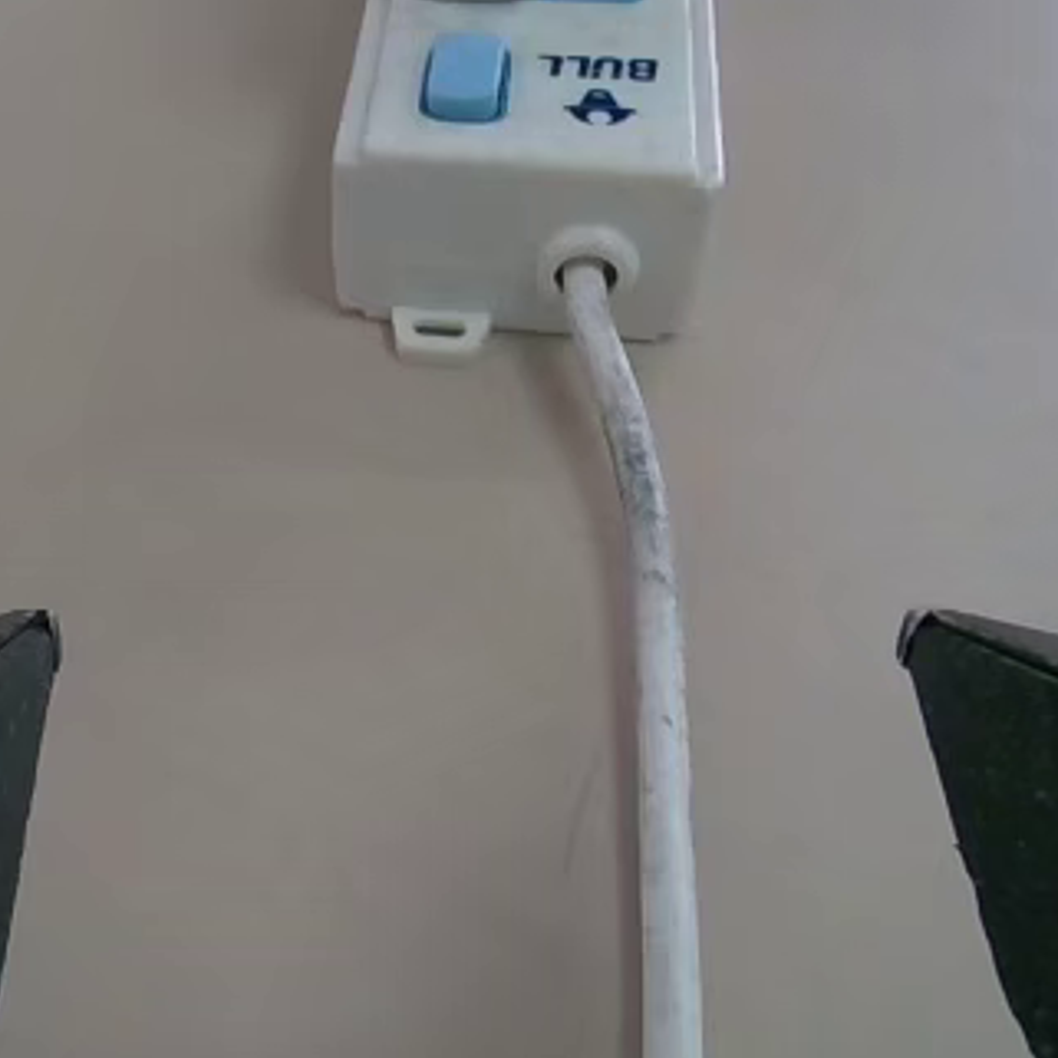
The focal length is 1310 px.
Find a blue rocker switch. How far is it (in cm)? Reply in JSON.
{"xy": [472, 64], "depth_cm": 19.2}
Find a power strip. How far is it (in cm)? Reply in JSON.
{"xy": [525, 136], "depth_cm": 18.7}
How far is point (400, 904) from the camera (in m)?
0.148
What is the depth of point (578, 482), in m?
0.186
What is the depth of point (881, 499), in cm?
18.6
